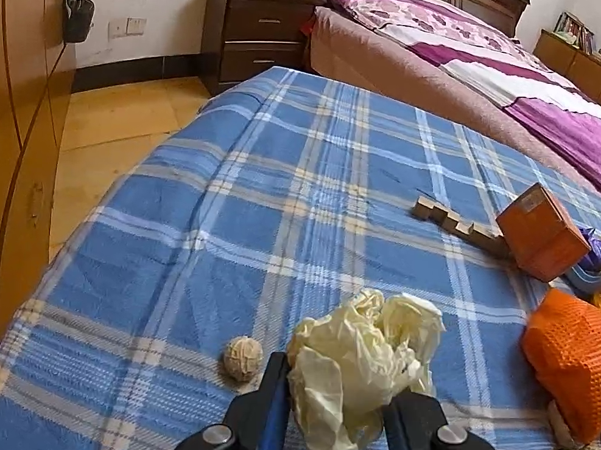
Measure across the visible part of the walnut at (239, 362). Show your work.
Actual span ≈ 1.8 cm
Edges: (232, 377), (252, 338)
Apparent span = √((252 − 232)² + (377 − 338)²) = 44 px
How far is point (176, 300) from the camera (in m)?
0.158
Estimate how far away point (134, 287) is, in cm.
15.6
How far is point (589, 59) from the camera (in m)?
2.322
